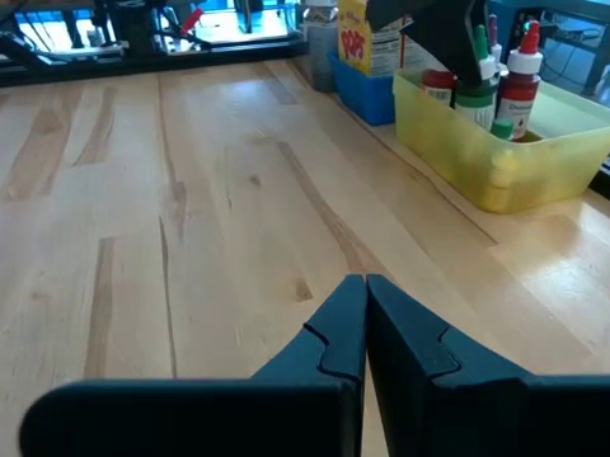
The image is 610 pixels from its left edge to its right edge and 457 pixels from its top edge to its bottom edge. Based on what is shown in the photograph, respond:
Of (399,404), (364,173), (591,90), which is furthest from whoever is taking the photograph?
(591,90)

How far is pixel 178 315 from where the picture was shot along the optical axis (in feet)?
0.843

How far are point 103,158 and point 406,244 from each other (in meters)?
0.311

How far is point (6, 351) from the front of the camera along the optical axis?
9.51 inches

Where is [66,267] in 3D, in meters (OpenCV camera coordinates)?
(-0.163, 0.027, 0.295)

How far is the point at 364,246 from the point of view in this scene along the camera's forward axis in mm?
300

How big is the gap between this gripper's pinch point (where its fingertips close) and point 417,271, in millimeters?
180

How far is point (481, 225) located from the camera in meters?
0.315

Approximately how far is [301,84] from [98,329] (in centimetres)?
44.1

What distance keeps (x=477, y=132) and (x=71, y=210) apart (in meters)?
0.330

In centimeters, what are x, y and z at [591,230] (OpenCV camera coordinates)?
(22.2, 0.1, 30.3)

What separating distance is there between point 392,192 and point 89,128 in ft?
1.152

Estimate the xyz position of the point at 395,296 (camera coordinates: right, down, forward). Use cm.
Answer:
(2.0, 1.5, 9.0)

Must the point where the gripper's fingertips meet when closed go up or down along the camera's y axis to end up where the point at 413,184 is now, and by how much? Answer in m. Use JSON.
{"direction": "up", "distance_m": 0.058}

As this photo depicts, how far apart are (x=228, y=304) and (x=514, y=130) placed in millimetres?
305

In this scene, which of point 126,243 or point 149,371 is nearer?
point 149,371

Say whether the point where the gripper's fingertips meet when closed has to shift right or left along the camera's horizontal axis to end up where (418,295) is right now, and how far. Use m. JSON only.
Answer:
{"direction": "right", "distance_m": 0.055}

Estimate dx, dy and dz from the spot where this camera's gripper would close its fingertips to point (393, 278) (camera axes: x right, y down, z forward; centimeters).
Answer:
(4.1, 1.5, 16.5)

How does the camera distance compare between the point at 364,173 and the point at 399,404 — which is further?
the point at 364,173

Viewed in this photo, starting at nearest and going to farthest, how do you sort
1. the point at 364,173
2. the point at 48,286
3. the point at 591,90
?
1. the point at 48,286
2. the point at 364,173
3. the point at 591,90

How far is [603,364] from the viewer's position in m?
0.213

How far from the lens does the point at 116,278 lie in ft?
0.932

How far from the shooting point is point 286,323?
248 millimetres

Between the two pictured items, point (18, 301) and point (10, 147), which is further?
point (10, 147)

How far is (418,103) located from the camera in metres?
0.370

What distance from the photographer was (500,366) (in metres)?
0.061

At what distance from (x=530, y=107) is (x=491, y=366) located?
379mm
